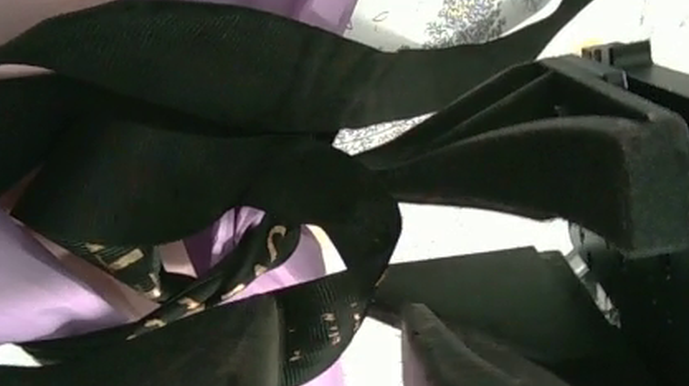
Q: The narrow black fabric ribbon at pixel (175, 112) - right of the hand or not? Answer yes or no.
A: no
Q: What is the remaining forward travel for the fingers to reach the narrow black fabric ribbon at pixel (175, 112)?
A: about 2.3 cm
